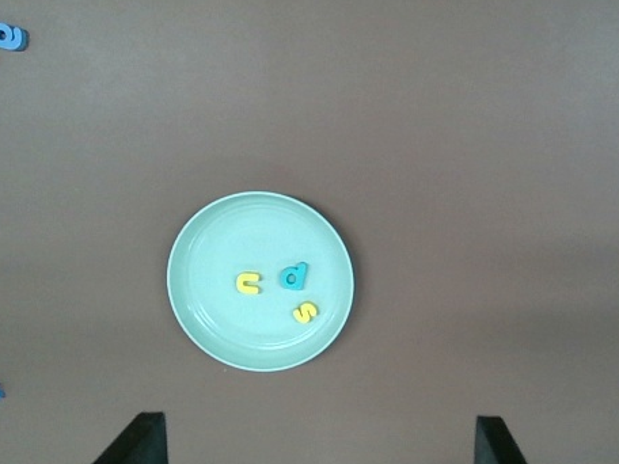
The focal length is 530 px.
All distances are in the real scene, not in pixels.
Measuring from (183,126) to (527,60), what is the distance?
0.361 metres

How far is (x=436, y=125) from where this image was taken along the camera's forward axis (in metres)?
0.537

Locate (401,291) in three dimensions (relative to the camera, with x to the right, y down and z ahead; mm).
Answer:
(102, 65, 573)

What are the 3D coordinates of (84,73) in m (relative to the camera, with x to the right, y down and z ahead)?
(-0.231, -0.164, 0.567)

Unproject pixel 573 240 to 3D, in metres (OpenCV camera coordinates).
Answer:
(0.285, 0.009, 0.542)

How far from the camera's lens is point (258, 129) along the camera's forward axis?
0.558 m

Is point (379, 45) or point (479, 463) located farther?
point (379, 45)

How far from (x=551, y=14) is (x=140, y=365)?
1.924 feet

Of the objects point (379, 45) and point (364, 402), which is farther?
point (364, 402)

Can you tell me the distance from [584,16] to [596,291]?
0.946 ft

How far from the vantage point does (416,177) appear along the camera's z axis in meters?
0.549

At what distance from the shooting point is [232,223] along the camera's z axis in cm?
57.3

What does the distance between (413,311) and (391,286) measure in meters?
0.037

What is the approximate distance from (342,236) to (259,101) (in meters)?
0.166

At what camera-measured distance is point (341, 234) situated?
56.8 cm

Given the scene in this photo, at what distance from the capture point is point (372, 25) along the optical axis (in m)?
0.525

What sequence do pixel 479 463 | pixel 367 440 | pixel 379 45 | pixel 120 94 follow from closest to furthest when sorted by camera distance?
1. pixel 479 463
2. pixel 379 45
3. pixel 120 94
4. pixel 367 440

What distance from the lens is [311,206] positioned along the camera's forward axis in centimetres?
56.6

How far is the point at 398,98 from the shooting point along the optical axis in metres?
0.536

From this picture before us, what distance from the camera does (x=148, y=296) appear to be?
60.7 centimetres

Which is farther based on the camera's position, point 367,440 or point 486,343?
point 367,440

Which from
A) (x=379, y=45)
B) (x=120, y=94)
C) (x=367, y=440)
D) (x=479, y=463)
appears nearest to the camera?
(x=479, y=463)

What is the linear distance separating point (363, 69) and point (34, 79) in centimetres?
34.2
